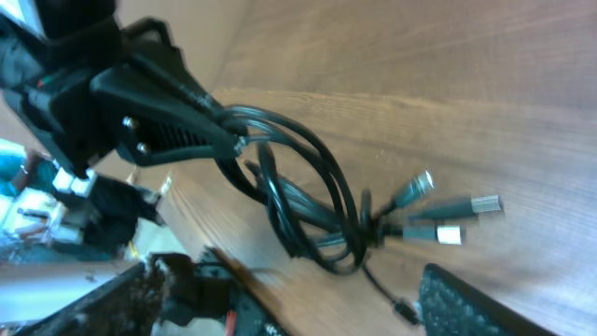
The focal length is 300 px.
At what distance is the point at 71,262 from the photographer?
0.376 meters

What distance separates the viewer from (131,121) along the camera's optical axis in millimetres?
164

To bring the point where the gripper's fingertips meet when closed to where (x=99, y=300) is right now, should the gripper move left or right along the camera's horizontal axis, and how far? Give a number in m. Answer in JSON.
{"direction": "left", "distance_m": 0.044}

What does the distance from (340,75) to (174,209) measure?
583 millimetres

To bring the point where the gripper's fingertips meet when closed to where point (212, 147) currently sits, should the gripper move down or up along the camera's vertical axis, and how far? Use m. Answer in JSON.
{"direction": "up", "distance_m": 0.045}

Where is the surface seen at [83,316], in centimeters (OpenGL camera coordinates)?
(-4.3, -3.1, -6.1)

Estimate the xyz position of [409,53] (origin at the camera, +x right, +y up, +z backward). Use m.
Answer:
(0.172, 0.169, -0.452)

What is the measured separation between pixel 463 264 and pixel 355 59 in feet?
1.225

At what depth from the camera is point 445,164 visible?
354 millimetres

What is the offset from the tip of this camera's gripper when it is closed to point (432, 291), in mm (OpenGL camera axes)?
(40, -1, 8)

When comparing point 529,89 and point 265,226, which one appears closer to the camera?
point 529,89

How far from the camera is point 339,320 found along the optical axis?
0.375 metres

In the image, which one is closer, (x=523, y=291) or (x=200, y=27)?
(x=523, y=291)

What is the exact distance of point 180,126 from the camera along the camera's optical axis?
162 mm

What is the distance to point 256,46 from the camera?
33.49 inches

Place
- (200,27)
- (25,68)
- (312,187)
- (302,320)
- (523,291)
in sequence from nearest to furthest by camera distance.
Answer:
1. (25,68)
2. (523,291)
3. (302,320)
4. (312,187)
5. (200,27)

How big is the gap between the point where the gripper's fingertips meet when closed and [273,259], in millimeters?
419

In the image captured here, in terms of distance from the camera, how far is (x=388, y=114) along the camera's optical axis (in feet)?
1.439

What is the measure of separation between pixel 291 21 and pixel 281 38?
50mm

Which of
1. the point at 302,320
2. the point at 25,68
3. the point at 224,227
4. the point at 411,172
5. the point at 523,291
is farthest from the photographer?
the point at 224,227

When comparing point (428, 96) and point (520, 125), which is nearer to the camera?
point (520, 125)

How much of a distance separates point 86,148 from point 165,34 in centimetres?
8.8

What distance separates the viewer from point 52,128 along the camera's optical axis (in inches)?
5.92

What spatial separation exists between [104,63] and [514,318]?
0.647 ft

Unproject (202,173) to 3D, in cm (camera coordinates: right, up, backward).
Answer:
(-24.5, -1.8, -79.8)

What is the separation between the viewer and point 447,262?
0.315m

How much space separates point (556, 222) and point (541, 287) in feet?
0.192
